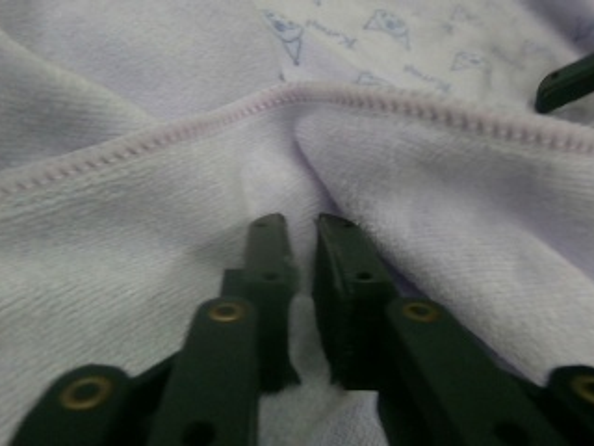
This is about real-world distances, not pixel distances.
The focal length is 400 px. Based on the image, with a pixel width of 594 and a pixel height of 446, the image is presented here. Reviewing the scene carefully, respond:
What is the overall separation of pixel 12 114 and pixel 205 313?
3.31 inches

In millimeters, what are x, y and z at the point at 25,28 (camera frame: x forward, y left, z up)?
(133, 96, 69)

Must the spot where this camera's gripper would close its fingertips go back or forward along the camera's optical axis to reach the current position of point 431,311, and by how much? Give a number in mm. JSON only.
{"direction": "back", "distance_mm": 42}

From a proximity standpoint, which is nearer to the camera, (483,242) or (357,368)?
(357,368)

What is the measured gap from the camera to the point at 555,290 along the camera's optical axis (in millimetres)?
103

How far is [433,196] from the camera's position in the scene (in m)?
0.117

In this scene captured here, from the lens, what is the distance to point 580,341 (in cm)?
9.8

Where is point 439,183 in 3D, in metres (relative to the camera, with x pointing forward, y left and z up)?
(0.117, -0.039, 0.011)

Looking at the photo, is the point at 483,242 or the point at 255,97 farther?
the point at 255,97

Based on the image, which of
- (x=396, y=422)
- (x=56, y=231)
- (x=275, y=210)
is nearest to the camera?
(x=396, y=422)

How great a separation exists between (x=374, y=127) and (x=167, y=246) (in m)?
0.067

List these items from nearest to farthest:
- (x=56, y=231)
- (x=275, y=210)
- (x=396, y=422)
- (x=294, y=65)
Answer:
(x=396, y=422)
(x=56, y=231)
(x=275, y=210)
(x=294, y=65)

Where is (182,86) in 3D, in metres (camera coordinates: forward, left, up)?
(0.150, 0.043, 0.052)

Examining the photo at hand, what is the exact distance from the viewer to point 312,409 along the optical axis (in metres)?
0.094

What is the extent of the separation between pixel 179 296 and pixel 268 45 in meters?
0.121

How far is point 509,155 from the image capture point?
0.103 m

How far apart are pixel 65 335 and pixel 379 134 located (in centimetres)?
9.5

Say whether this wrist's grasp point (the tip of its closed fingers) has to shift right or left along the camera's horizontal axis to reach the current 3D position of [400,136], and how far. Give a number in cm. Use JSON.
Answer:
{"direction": "right", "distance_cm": 2.9}

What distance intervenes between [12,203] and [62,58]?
0.240ft

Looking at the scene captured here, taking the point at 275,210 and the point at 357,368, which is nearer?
the point at 357,368

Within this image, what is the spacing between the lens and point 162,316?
93mm

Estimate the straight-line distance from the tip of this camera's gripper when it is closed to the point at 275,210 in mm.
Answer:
16

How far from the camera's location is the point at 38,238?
0.296ft

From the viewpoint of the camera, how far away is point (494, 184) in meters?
0.111

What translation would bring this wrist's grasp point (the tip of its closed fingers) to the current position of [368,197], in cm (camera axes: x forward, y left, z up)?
(0.4, -2.1, 1.5)

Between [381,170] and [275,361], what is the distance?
2.46 inches

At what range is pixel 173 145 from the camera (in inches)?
4.43
